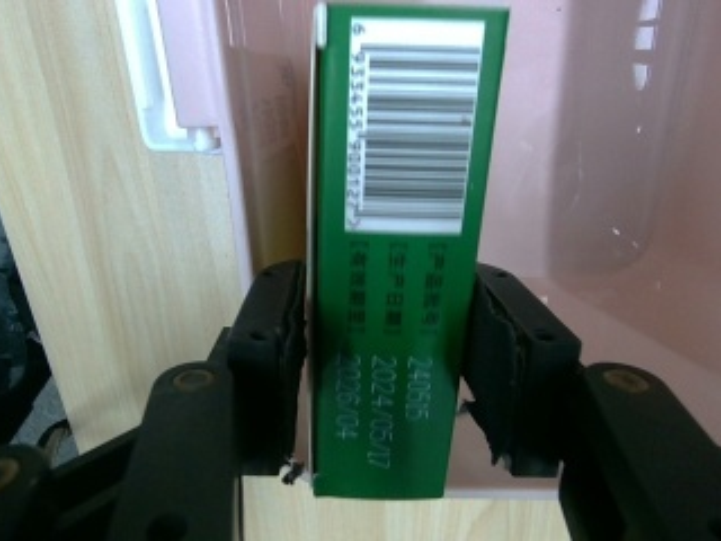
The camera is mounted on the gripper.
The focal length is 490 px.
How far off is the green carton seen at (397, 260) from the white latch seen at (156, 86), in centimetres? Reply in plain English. Just about 7.9 cm.
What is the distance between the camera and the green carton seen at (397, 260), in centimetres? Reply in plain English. The green carton seen at (397, 260) sits about 7.2 cm away.
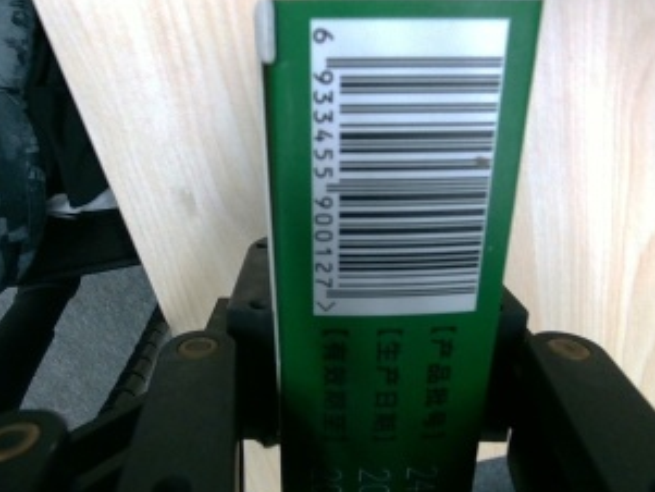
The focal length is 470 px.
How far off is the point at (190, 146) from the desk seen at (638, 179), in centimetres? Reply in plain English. Just about 20.8 cm.
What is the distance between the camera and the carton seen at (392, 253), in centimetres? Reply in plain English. The carton seen at (392, 253) sits about 6.4 cm away.
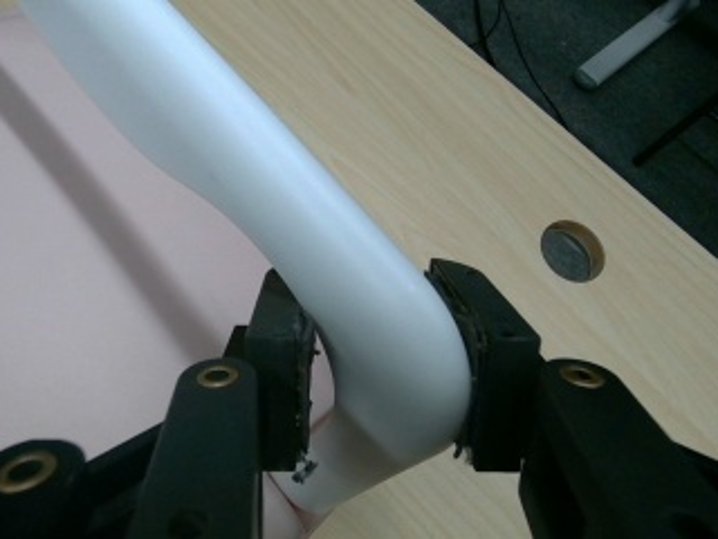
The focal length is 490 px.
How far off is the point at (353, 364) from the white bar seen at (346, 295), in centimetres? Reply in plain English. Just about 1.2 cm.
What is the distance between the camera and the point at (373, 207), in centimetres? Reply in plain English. The point at (373, 207) sits about 35.7 cm away.
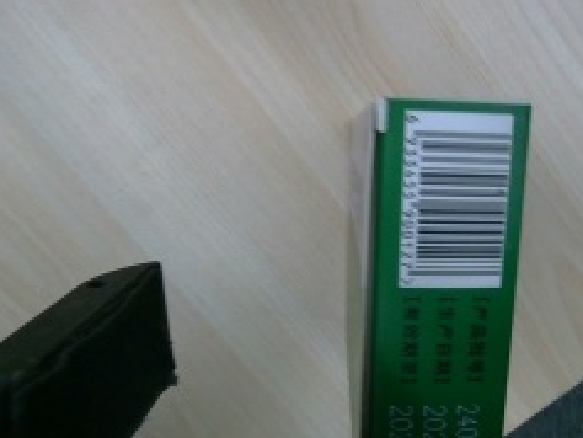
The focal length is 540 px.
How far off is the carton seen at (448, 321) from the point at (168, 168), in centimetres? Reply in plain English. Just about 17.5 cm.
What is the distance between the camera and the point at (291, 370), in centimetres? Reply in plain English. The point at (291, 370) sits about 25.2 cm away.
